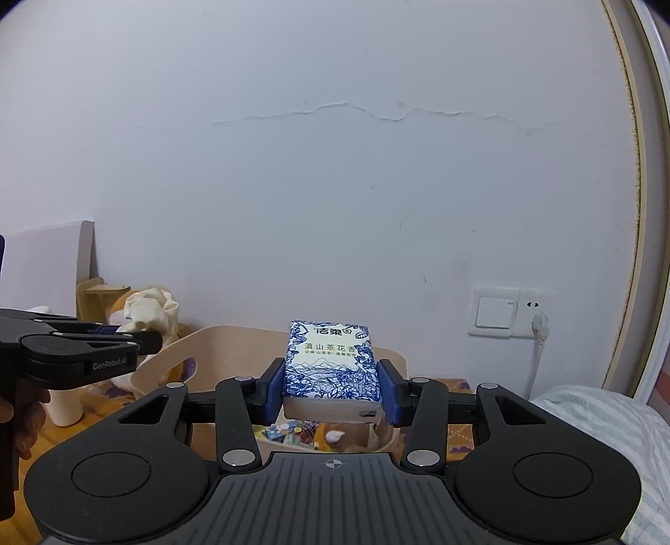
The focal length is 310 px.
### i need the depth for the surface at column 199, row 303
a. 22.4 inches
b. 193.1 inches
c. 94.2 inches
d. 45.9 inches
a

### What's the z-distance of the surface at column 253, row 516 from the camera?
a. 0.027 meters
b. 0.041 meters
b

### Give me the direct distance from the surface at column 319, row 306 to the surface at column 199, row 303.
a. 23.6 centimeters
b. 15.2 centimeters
a

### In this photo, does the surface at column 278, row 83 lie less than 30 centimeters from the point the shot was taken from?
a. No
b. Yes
a

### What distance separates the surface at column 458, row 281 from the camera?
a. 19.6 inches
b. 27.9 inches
a

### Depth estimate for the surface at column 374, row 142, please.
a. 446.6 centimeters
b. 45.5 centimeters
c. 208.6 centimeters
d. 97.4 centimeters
b

